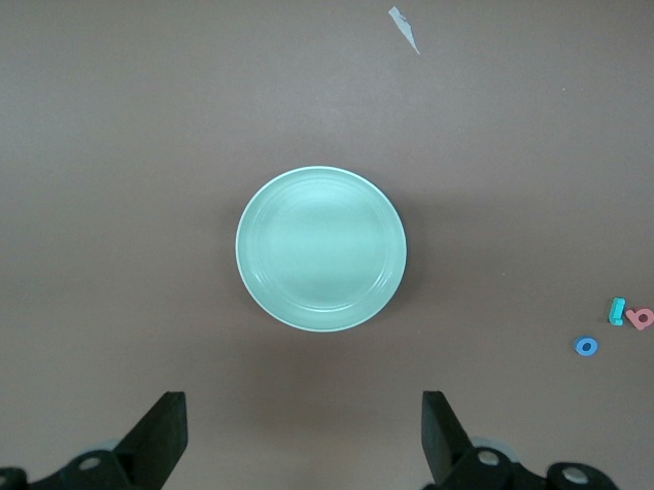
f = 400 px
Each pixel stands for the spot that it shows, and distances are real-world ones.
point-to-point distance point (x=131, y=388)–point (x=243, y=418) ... 16.3 cm
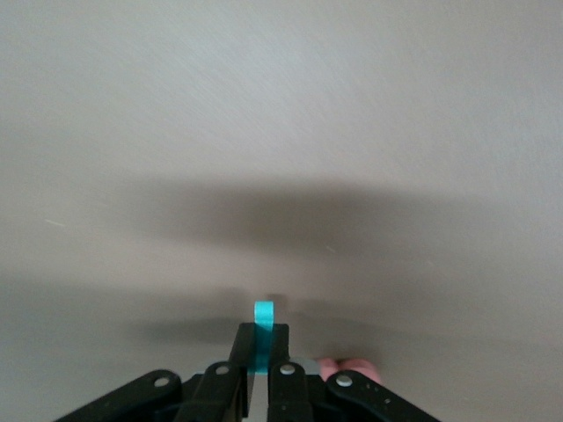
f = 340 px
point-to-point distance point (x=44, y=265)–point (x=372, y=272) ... 16.6 cm
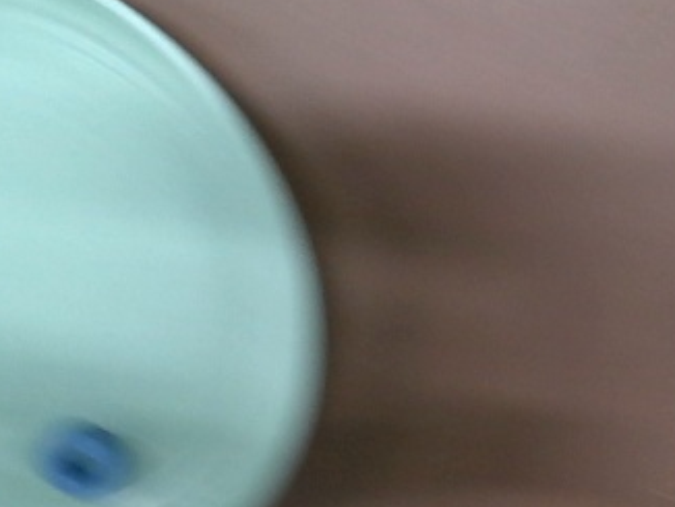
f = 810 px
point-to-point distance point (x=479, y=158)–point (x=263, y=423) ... 10.0 cm
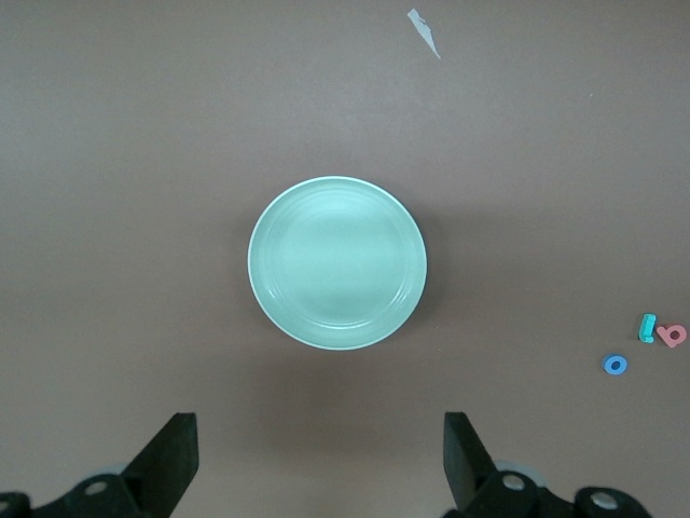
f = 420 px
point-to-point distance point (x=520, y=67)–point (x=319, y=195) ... 24.4 cm
